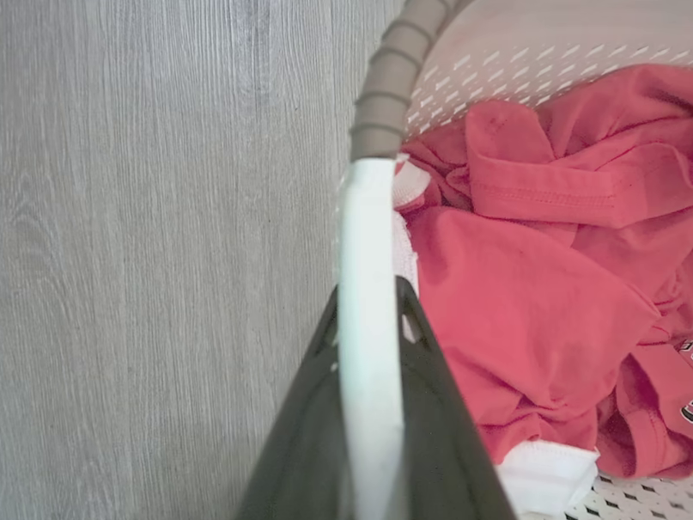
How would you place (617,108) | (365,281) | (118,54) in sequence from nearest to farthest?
(365,281), (617,108), (118,54)

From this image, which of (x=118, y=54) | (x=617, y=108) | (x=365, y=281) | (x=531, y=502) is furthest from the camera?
(x=118, y=54)

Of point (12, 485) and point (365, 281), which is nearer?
point (365, 281)

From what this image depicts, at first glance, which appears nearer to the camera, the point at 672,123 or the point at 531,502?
the point at 672,123

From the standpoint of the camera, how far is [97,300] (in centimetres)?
42.6

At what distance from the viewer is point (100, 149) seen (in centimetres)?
41.2

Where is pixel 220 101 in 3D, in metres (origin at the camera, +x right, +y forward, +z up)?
(-0.130, 0.432, 0.163)

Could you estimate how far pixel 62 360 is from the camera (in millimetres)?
423

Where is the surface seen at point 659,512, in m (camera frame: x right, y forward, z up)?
(0.157, 0.198, -0.128)

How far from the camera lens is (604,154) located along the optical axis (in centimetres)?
17.0

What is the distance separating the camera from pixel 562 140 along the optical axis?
175 mm

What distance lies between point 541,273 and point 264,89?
1.208ft

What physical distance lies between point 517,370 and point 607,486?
3.80 inches

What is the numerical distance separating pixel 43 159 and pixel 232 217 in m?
0.175

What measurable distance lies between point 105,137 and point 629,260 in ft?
1.458

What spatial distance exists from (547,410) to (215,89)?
0.413 metres

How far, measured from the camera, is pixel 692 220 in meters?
0.180

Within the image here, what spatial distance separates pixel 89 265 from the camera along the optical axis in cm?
42.0

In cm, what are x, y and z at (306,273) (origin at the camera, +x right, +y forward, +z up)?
(-4.4, 47.0, -1.4)

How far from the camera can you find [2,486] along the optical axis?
0.421 m

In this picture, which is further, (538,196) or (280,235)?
(280,235)

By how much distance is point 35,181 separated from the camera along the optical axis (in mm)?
403

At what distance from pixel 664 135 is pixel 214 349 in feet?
1.399
